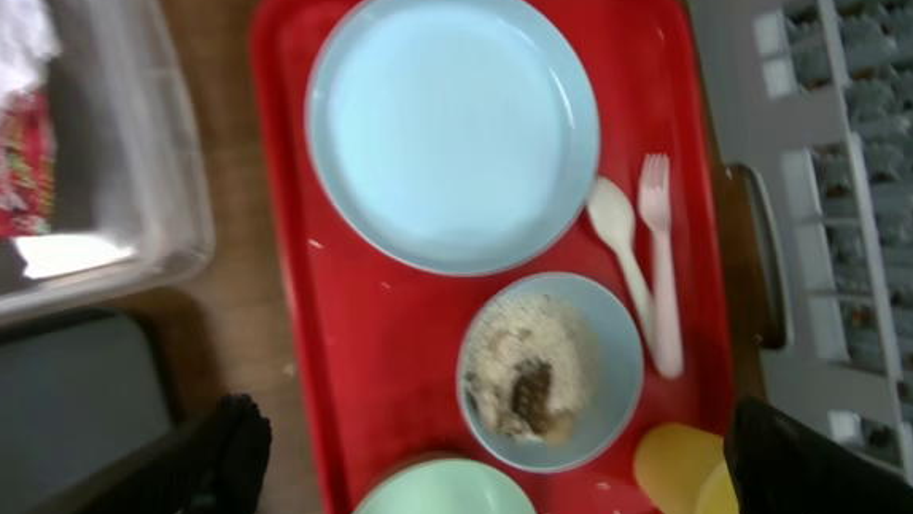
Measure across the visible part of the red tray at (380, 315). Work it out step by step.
True size ≈ 29.9 cm
Opposite edges: (283, 269), (713, 219)
Size in pixels = √((713 − 283)² + (269 − 219)²) = 433 px
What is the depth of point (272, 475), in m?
0.308
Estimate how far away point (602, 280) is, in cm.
37.0
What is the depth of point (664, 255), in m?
0.372
